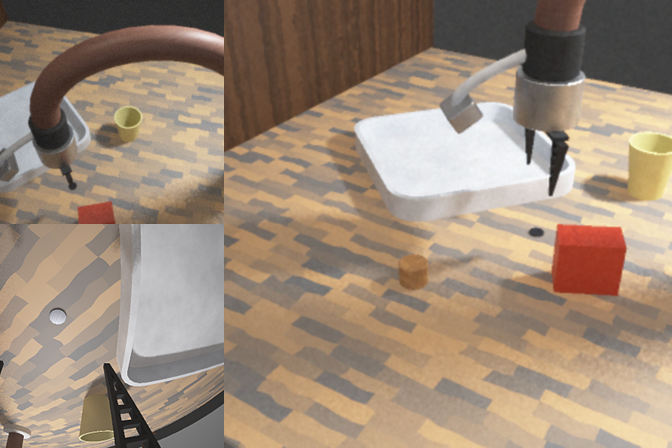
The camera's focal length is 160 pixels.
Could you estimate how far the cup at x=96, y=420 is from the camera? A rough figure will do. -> approx. 10 in
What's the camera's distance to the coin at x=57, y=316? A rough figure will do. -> approx. 7 in
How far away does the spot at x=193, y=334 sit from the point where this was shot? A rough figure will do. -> approx. 10 in
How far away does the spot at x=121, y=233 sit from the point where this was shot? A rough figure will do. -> approx. 5 in
